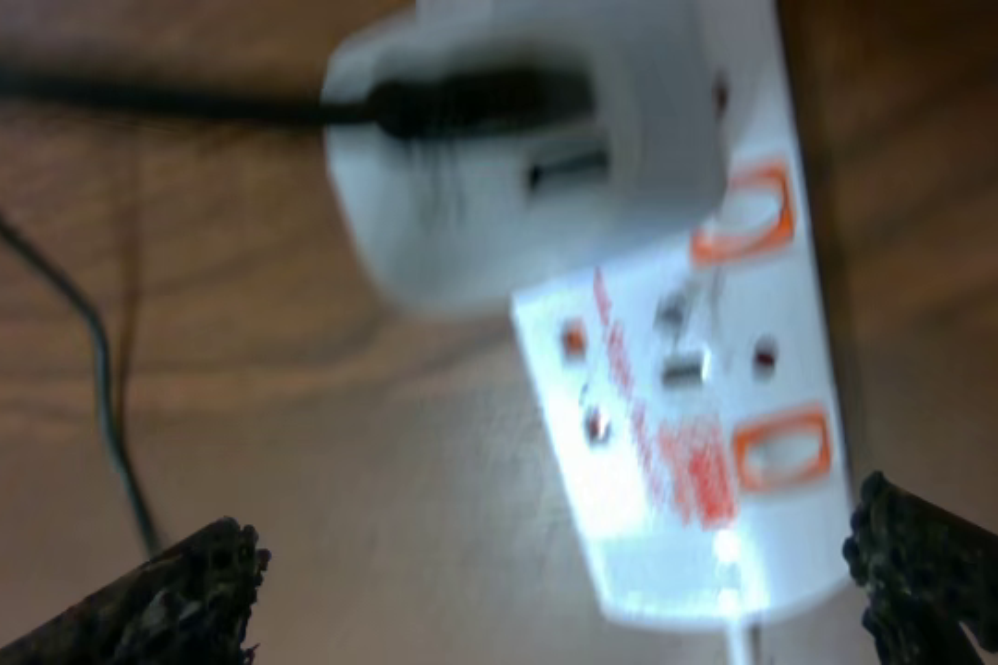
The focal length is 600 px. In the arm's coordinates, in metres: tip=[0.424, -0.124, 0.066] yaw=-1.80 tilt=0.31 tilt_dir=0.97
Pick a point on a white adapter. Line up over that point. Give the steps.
White adapter: pixel (483, 215)
Where the gripper would land: (590, 413)
Error right in the picture ≈ -0.012 m
Error up in the picture ≈ 0.051 m
Picture right, in the arm's axes = (cos(yaw), sin(yaw)) = (cos(-1.80), sin(-1.80)) = (-0.227, -0.974)
Picture up, in the arm's axes = (-sin(yaw), cos(yaw)) = (0.974, -0.227)
Move = error right * picture right + error up * picture up = -0.012 * (-0.227, -0.974) + 0.051 * (0.974, -0.227) = (0.052, 0.000) m
Target = tip + move = (0.424, -0.124) + (0.052, 0.000) = (0.476, -0.124) m
Length of the move = sqrt(0.052^2 + 0.000^2) = 0.052 m
Lined up before moving (within 0.02 m)? 0.052 >= 0.02, so no
